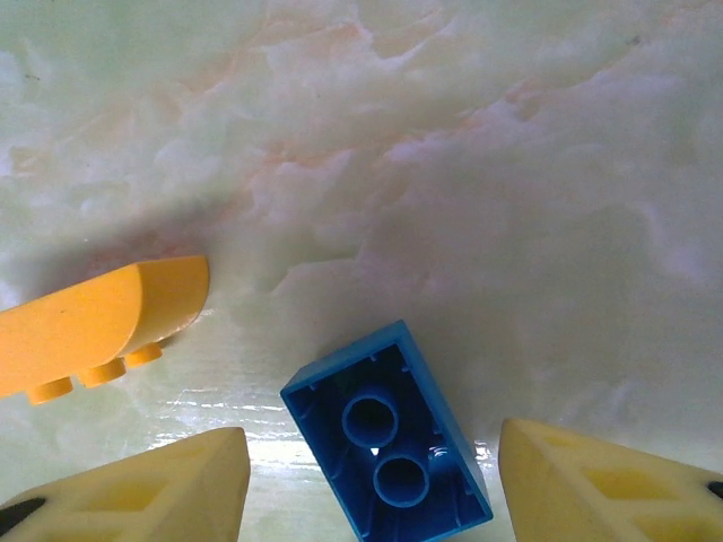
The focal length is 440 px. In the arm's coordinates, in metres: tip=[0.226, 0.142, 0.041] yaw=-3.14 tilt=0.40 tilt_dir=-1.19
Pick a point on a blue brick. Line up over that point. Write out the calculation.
Blue brick: pixel (367, 405)
Going straight down, the gripper lands at: (381, 417)
Error right in the image ≈ -0.005 m
Error up in the image ≈ 0.000 m
Image right, in the arm's axes = (cos(yaw), sin(yaw)) = (cos(-3.14), sin(-3.14)) = (-1.000, -0.002)
Image up, in the arm's axes = (-sin(yaw), cos(yaw)) = (0.002, -1.000)
Move = error right * image right + error up * image up = -0.005 * (-1.000, -0.002) + 0.000 * (0.002, -1.000) = (0.005, 0.000) m
New position = tip + move = (0.226, 0.142) + (0.005, 0.000) = (0.231, 0.142) m
Distance to move = sqrt(0.005^2 + 0.000^2) = 0.005 m
Already lined up (within 0.02 m)? 0.005 < 0.02, so yes
